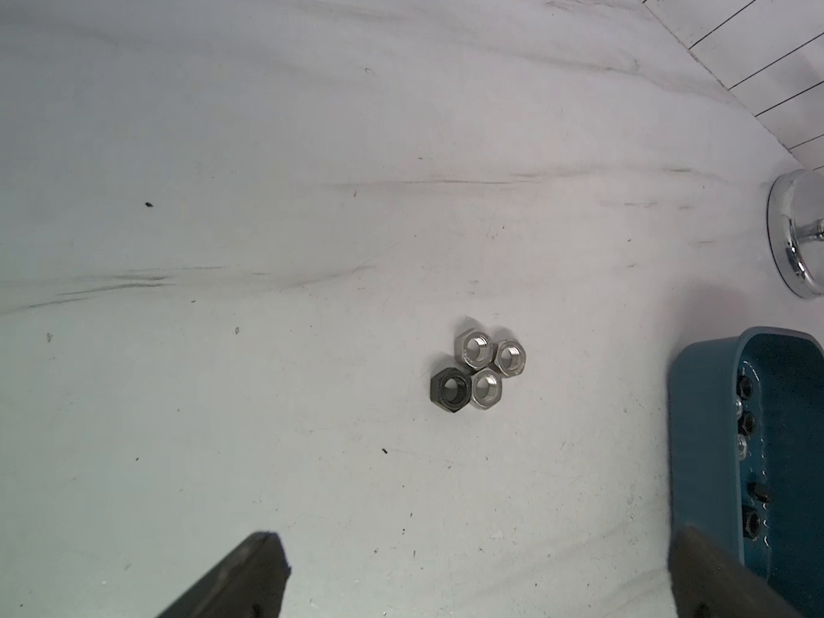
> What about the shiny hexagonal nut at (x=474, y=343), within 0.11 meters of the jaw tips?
no
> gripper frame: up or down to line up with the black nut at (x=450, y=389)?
down
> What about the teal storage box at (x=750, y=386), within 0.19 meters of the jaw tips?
no
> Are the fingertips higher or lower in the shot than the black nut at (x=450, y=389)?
lower
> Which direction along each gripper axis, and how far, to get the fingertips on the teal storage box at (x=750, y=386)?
right 0.286 meters, down 0.154 meters and forward 0.267 meters
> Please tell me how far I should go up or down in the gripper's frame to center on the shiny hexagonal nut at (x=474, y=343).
down 0.054 meters
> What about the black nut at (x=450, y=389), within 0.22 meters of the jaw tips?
yes
